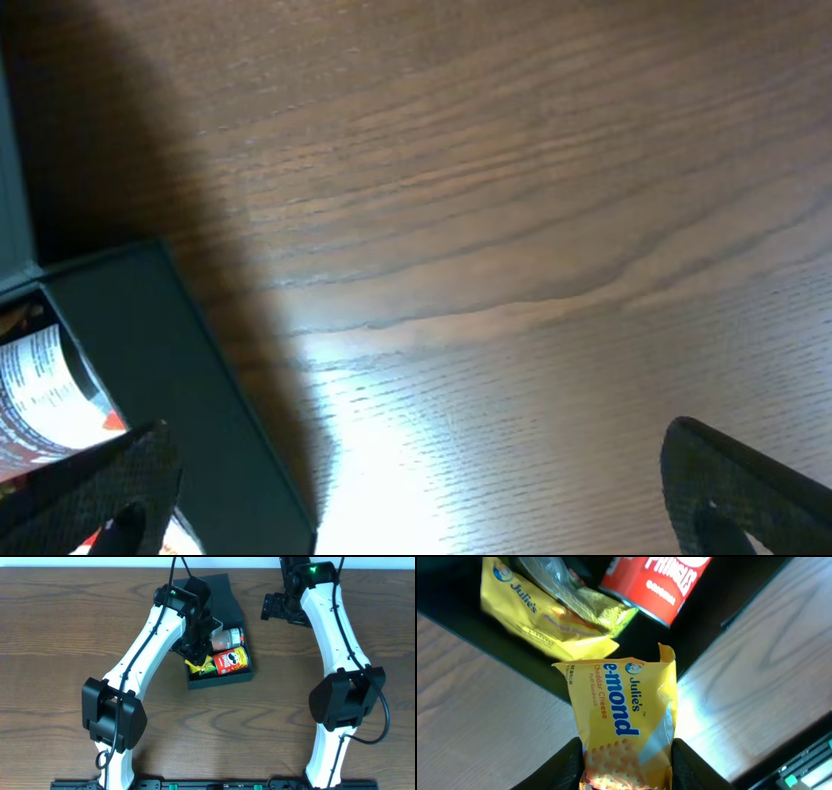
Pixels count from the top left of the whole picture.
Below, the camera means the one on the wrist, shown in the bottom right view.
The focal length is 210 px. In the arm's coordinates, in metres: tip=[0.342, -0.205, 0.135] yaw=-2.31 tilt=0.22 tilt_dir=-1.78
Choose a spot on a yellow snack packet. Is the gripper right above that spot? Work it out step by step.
Yellow snack packet: at (547, 616)
Going straight down, the gripper lands at: (624, 748)
Gap right in the picture ≈ -0.043 m
Gap up in the picture ≈ 0.050 m
Picture right, in the arm's axes = (cos(yaw), sin(yaw)) = (cos(-2.31), sin(-2.31)) = (-0.674, -0.739)
Picture up, in the arm's axes = (-sin(yaw), cos(yaw)) = (0.739, -0.674)
Move = gap right × picture right + gap up × picture up = -0.043 × (-0.674, -0.739) + 0.050 × (0.739, -0.674) = (0.066, -0.002) m
New position = tip + move = (0.342, -0.205) + (0.066, -0.002) = (0.408, -0.207) m
Distance to move = √(0.066² + (-0.002)²) = 0.066 m
Lined up (within 0.02 m)? 0.066 ≥ 0.02, so no
